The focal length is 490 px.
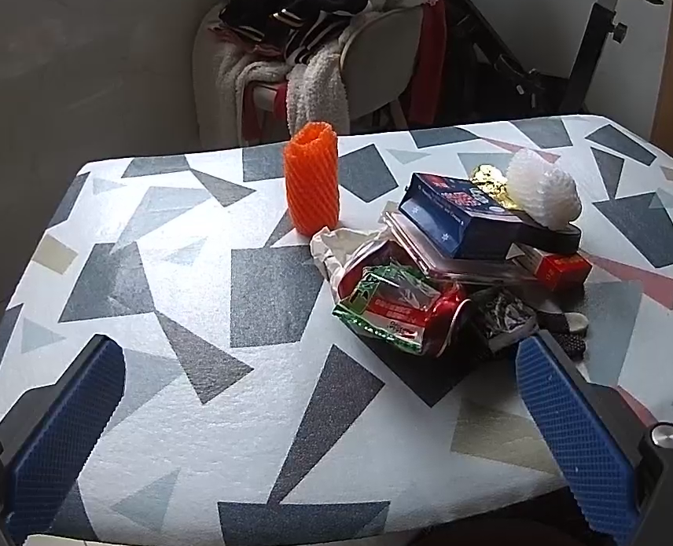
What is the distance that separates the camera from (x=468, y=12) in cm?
125.1

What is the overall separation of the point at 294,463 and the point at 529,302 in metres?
0.265

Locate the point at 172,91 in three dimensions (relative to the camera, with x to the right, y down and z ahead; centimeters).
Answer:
(-48.3, -52.4, 129.1)

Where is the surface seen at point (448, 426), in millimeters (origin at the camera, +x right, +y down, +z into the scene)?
(87, 121, 359)

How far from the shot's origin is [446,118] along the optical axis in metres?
1.416

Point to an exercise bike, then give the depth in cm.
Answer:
(595, 13), 98.4 cm

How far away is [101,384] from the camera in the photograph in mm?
101

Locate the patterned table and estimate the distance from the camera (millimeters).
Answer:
(194, 382), 402 millimeters

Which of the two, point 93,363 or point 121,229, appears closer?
point 93,363

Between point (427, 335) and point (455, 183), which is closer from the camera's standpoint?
point (427, 335)

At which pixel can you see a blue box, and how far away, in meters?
[465, 206], 0.395 meters

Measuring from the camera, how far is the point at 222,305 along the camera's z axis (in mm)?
475

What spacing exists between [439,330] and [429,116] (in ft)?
3.322

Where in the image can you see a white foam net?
(544,190)

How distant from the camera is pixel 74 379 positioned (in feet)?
0.301

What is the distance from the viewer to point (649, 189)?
0.578 meters

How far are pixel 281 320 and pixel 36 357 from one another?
0.254 meters

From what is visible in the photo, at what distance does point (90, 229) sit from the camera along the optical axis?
1.905 feet

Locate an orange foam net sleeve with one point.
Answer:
[312, 178]

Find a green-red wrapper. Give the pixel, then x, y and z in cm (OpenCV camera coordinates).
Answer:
(387,304), at (3.7, 2.3, 35.0)

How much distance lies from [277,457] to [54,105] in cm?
116.4

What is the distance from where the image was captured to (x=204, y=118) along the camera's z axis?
51.69 inches

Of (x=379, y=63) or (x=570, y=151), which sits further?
(x=379, y=63)
